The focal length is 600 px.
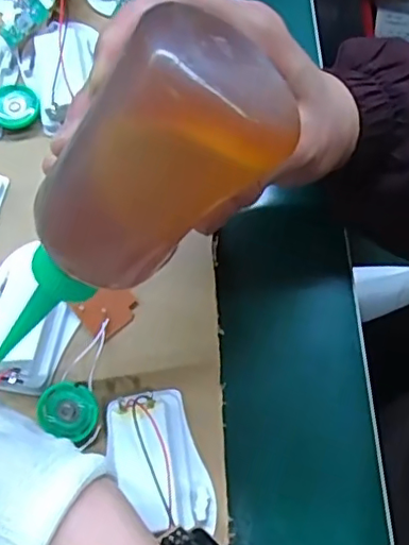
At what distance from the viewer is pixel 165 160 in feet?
0.59

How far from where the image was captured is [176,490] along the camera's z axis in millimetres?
276

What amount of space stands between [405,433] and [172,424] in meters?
0.19

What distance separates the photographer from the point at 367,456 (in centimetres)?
29.2

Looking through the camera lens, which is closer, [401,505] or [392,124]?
[392,124]

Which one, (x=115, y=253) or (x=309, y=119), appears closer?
(x=115, y=253)

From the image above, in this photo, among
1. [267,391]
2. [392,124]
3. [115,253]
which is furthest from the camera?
[267,391]

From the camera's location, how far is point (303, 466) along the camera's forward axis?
0.29 meters

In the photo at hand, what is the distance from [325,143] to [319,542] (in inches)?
7.16

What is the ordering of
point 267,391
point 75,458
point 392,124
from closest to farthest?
point 75,458
point 392,124
point 267,391

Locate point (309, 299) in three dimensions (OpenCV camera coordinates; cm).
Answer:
(5.6, 1.4, 31.7)

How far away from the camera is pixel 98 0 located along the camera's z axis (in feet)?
1.26

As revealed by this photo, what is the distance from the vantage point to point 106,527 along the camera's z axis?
213 millimetres

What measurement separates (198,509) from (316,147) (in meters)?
0.17

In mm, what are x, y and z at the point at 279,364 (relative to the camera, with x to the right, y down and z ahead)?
(38, 47, 306)

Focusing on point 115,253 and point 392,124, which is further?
point 392,124

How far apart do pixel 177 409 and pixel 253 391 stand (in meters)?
0.04

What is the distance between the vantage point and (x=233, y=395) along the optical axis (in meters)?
0.30

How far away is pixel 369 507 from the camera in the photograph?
0.936ft

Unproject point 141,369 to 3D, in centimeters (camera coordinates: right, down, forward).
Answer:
(-3.1, 4.8, 30.7)

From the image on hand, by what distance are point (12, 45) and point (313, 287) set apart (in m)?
0.24

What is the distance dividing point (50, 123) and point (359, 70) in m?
0.18

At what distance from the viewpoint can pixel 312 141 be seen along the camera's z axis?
0.24 metres
